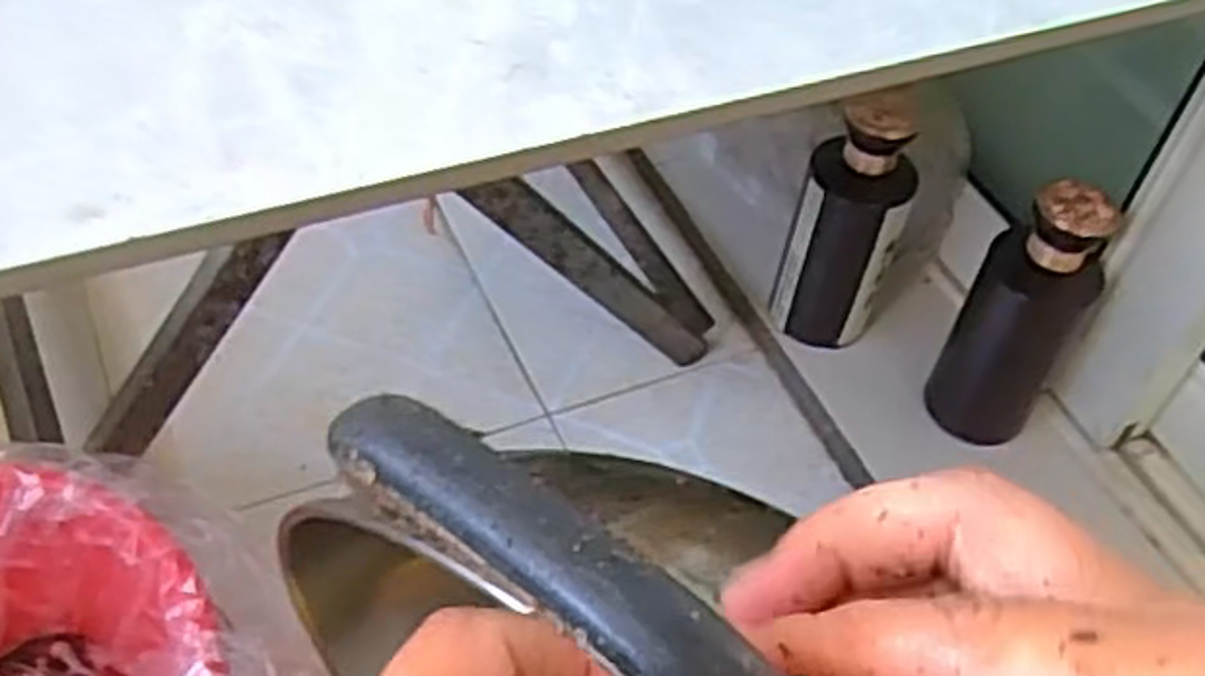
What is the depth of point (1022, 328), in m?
0.811
